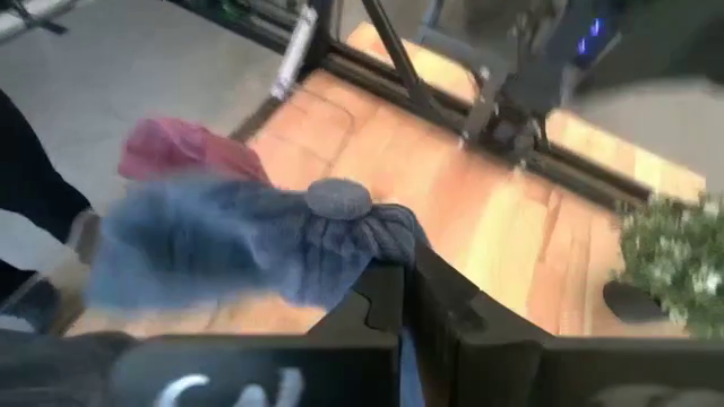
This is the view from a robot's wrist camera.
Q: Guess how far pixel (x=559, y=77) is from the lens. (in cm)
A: It's roughly 49.9cm from the lens.
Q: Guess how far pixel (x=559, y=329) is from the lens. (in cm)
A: Its depth is about 49.2cm.
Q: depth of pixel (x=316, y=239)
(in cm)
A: 11.1cm, roughly.
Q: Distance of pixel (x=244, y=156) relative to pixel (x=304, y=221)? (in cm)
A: I get 24.1cm.
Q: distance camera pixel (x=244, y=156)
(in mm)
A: Its depth is about 333mm.
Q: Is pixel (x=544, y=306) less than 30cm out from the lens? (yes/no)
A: no
